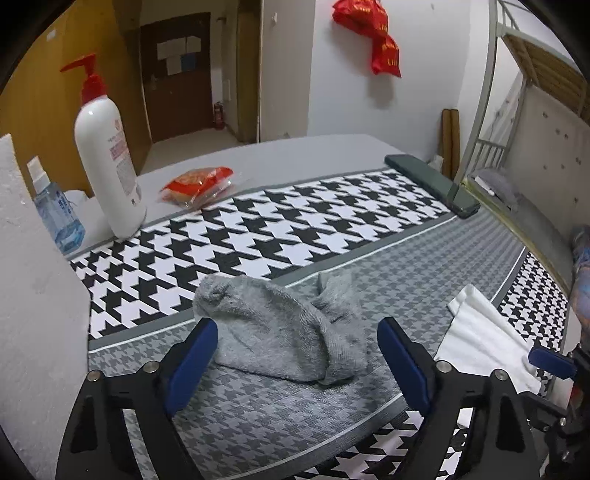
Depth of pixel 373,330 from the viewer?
5.5 in, roughly.
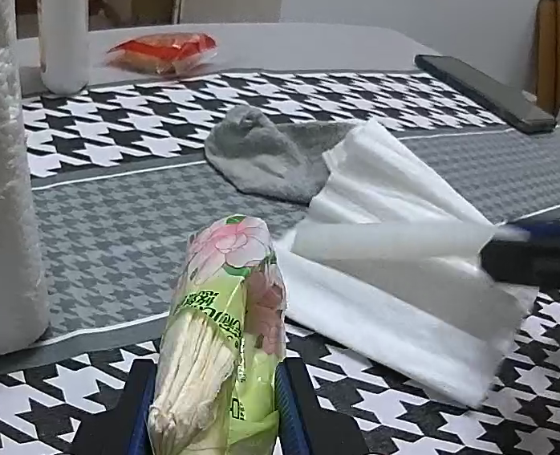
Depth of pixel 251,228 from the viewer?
5.2 in, roughly.
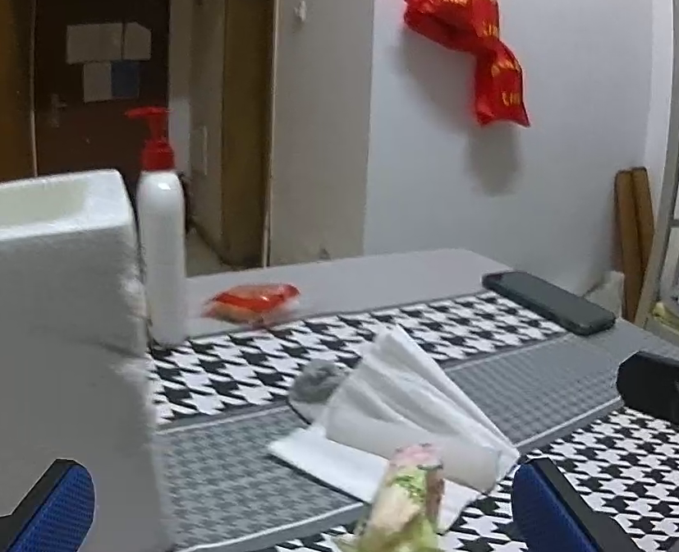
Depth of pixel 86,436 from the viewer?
6.6 in, roughly.
